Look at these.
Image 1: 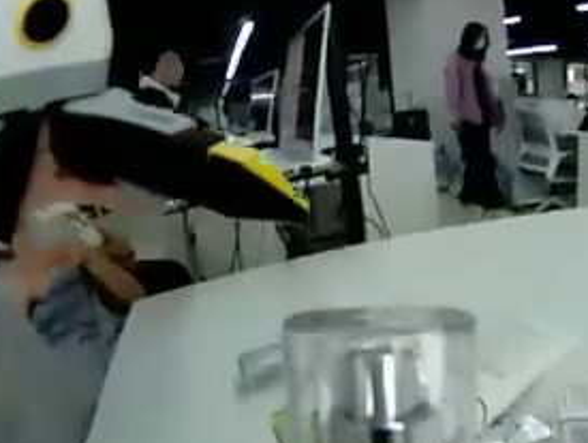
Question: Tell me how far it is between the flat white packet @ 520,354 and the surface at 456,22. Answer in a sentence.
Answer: Going straight from the flat white packet @ 520,354 to the surface at 456,22 covers 477 centimeters.

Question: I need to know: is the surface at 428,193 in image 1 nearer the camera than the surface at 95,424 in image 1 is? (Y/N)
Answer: N

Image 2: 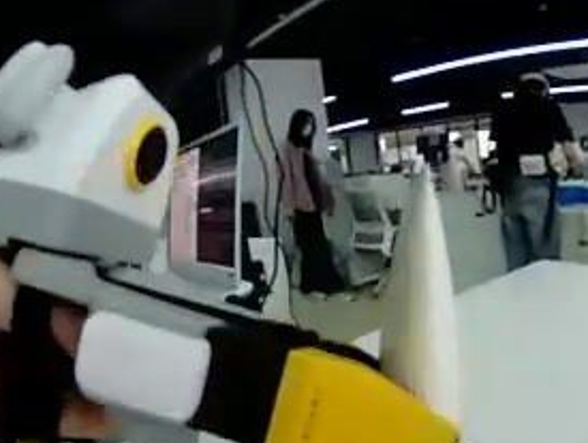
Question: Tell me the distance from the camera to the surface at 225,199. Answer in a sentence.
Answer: Measured from the camera, the surface at 225,199 is 67 centimeters away.

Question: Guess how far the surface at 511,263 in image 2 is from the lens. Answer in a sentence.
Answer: The distance between the lens and the surface at 511,263 in image 2 is 233 centimeters.

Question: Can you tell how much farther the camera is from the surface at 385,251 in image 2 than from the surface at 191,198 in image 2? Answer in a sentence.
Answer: With the surface at 191,198 in image 2 set to zero depth, the surface at 385,251 in image 2 sits at 262 centimeters.

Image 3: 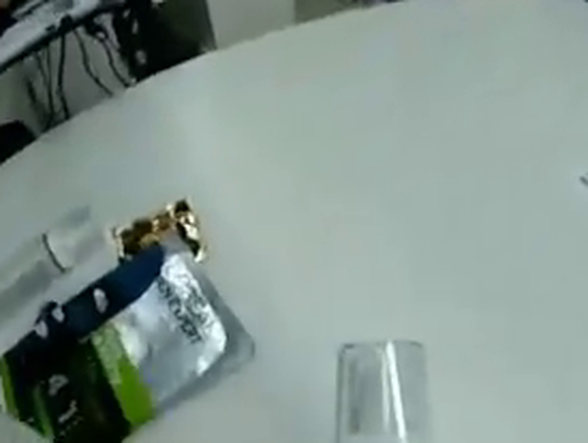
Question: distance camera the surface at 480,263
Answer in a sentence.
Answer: Relative to the camera, the surface at 480,263 sits at a depth of 24 centimeters.

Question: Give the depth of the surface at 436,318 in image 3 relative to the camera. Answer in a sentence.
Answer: The camera's distance to the surface at 436,318 in image 3 comes out to 22 centimeters.

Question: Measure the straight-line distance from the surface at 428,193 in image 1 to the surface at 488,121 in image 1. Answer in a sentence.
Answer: The straight-line distance between the surface at 428,193 in image 1 and the surface at 488,121 in image 1 is 148 centimeters.

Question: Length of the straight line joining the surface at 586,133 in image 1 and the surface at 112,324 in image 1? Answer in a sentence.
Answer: The distance from the surface at 586,133 in image 1 to the surface at 112,324 in image 1 is 296 centimeters.

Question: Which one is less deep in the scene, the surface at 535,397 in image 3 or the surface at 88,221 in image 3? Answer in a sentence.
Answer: When the surface at 535,397 in image 3 and the surface at 88,221 in image 3 are compared by distance to the camera, the closer is the surface at 535,397 in image 3.

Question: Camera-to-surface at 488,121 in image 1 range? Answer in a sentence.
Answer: The surface at 488,121 in image 1 sits 325 centimeters from the camera.

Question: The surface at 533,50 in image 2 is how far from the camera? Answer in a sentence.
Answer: The z-distance from the camera to the surface at 533,50 in image 2 is 429 centimeters.

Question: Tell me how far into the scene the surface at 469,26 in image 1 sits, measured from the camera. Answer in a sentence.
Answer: The depth of the surface at 469,26 in image 1 is 322 centimeters.

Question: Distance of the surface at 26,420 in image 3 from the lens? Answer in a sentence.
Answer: The photo places the surface at 26,420 in image 3 at a depth of 22 centimeters.

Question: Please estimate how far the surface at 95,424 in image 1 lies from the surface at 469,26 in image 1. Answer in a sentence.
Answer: The real-world distance between the surface at 95,424 in image 1 and the surface at 469,26 in image 1 is approximately 371 centimeters.

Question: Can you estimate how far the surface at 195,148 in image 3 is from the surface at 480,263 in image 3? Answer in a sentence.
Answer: Measured in 3D, the distance from the surface at 480,263 in image 3 to the surface at 195,148 in image 3 is 26 centimeters.

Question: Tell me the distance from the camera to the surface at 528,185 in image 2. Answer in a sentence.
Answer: The surface at 528,185 in image 2 lies at roughly 215 centimeters from the camera.

